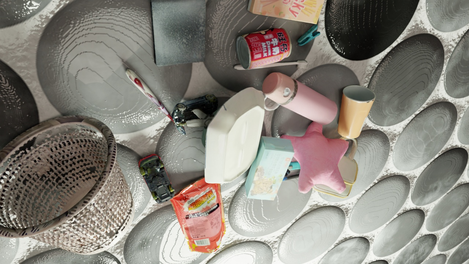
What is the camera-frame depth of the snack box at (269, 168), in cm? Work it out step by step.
Edge pixels: (280, 138), (258, 199)
Actual size across the line of sight ≈ 16.1 cm
Size in the image = √((280 - 258)² + (199 - 138)²) = 65 px
Focal length ≈ 340 px
Depth = focal length · actual size / size in the image = 340 · 16.1 / 65 = 84.2 cm
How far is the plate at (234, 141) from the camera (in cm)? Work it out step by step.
Edge pixels: (241, 90), (225, 183)
Actual size across the line of sight ≈ 20.3 cm
Size in the image = √((241 - 225)² + (183 - 90)²) = 94 px
Depth = focal length · actual size / size in the image = 340 · 20.3 / 94 = 73.4 cm
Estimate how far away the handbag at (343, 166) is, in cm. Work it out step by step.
Edge pixels: (356, 139), (324, 194)
Actual size across the line of sight ≈ 17.6 cm
Size in the image = √((356 - 324)² + (194 - 139)²) = 64 px
Depth = focal length · actual size / size in the image = 340 · 17.6 / 64 = 93.5 cm
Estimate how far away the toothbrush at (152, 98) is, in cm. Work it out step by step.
Edge pixels: (126, 69), (174, 122)
Actual size across the line of sight ≈ 14.3 cm
Size in the image = √((174 - 126)² + (122 - 69)²) = 72 px
Depth = focal length · actual size / size in the image = 340 · 14.3 / 72 = 67.5 cm
